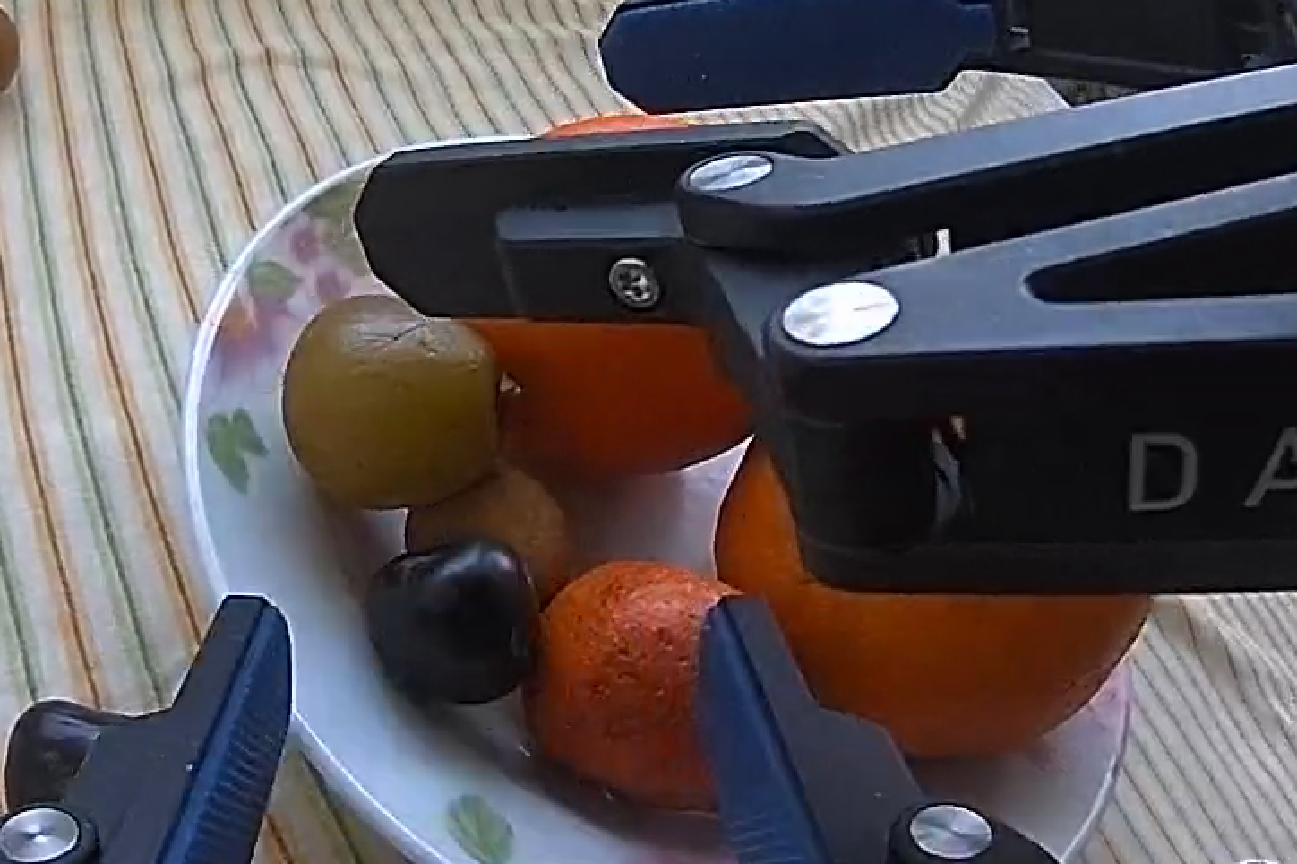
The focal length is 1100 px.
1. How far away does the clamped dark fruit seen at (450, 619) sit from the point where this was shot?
142 mm
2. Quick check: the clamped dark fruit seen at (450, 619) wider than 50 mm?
No
